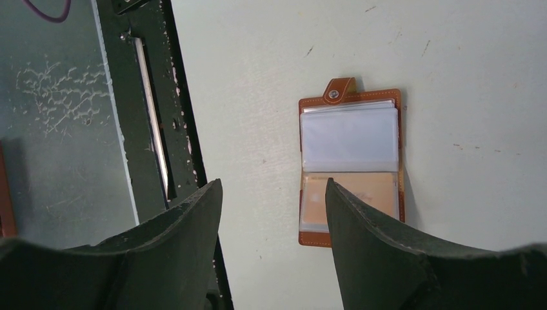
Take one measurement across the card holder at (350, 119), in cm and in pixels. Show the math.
Physical span ~ 10.0 cm
Edges: (302, 162), (402, 162)
Span in pixels = 402 - 302 = 100 px
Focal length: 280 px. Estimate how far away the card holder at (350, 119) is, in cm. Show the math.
Distance from the camera = focal length * physical span / span in pixels = 280 * 10.0 / 100 = 28.0 cm
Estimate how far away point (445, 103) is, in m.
0.257
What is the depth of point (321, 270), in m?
0.314
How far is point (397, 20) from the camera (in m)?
0.268
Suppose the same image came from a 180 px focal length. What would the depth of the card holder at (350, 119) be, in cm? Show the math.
Distance from the camera = focal length * physical span / span in pixels = 180 * 10.0 / 100 = 18.0 cm
